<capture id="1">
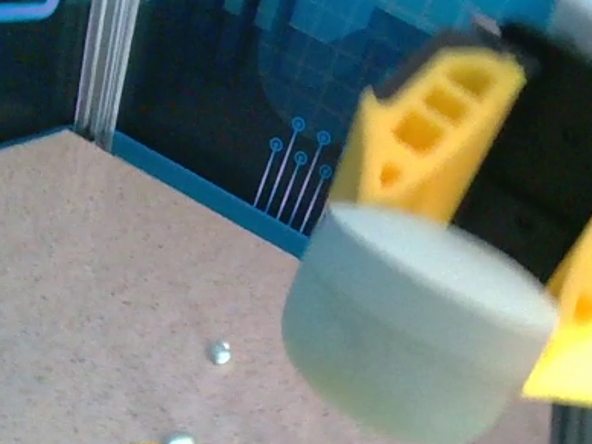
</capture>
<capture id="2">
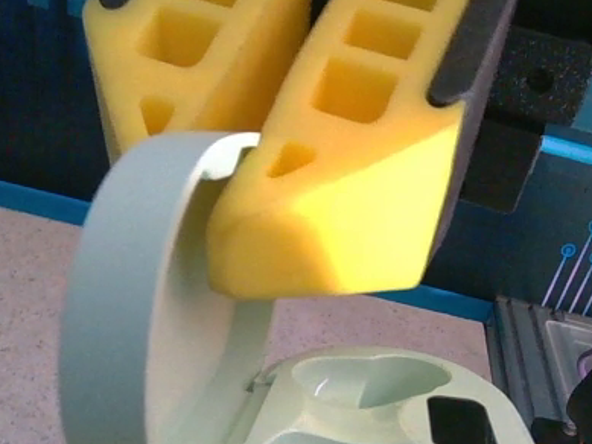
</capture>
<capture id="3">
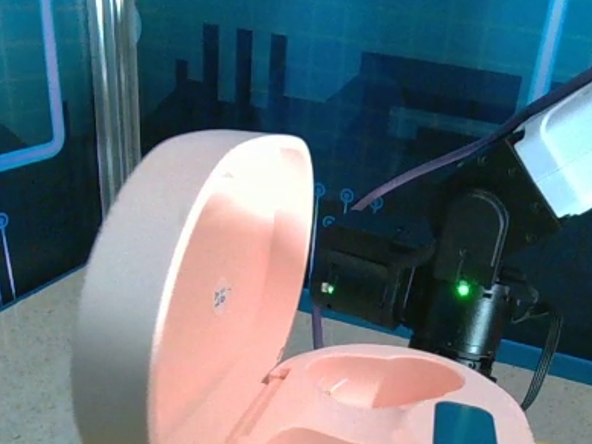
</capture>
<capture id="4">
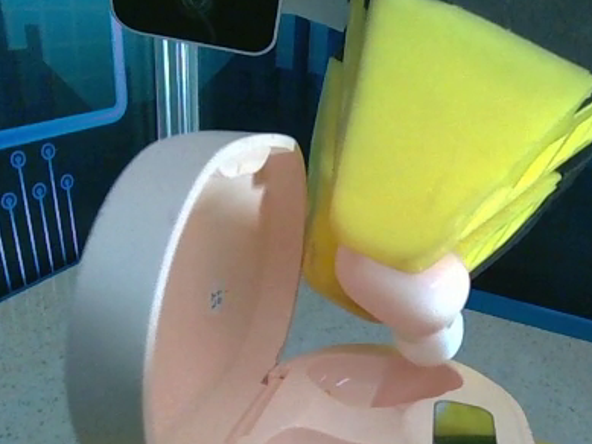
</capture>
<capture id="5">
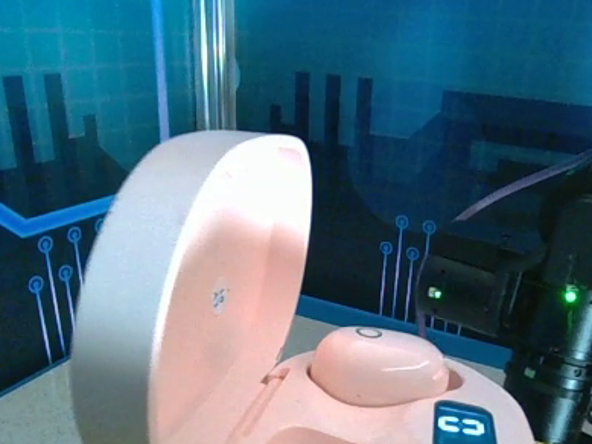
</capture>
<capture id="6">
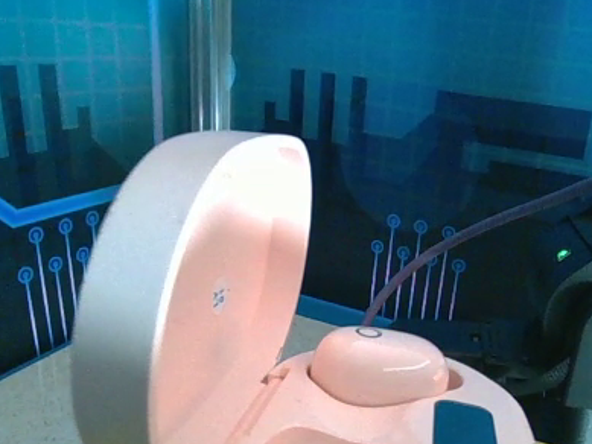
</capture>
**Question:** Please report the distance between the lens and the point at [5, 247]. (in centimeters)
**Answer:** 63.0 centimetres.

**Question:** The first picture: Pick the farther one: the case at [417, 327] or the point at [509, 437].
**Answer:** The point at [509, 437].

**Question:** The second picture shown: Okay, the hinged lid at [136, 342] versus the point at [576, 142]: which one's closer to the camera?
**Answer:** The hinged lid at [136, 342].

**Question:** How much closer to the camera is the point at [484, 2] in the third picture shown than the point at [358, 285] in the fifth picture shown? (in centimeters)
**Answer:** 21.4 centimetres.

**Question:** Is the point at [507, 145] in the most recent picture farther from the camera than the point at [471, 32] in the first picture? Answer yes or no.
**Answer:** Yes.

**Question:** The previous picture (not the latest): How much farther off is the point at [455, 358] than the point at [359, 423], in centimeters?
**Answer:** 63.2 centimetres.

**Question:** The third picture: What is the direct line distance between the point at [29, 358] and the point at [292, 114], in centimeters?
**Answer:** 37.7 centimetres.

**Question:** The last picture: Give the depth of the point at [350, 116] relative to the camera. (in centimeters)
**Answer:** 74.2 centimetres.

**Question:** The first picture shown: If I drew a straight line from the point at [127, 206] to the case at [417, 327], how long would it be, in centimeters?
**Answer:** 68.0 centimetres.

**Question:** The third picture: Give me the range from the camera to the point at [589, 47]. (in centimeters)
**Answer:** 55.6 centimetres.

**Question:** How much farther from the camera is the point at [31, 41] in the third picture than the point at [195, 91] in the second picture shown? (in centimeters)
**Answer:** 59.4 centimetres.

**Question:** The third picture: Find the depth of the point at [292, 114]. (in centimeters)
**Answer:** 70.8 centimetres.

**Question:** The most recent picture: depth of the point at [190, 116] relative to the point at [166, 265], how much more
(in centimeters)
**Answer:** 76.3 centimetres.

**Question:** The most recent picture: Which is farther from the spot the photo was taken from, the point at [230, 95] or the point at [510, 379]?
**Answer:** The point at [230, 95].

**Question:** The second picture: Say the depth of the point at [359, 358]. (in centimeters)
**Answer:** 9.5 centimetres.

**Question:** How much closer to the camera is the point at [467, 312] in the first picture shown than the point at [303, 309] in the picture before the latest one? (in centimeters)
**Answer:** 74.4 centimetres.

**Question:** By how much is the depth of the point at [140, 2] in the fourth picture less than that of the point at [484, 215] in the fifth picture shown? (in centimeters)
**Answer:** 52.6 centimetres.

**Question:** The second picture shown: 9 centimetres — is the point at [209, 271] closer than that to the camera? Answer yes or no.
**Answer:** Yes.

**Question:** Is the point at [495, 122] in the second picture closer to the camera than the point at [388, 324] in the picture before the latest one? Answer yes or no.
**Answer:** Yes.

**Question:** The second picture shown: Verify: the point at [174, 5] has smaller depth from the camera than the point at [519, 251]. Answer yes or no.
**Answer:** Yes.

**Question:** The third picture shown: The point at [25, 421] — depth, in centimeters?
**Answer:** 51.0 centimetres.

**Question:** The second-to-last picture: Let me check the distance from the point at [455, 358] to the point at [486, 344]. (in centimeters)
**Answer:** 4.4 centimetres.

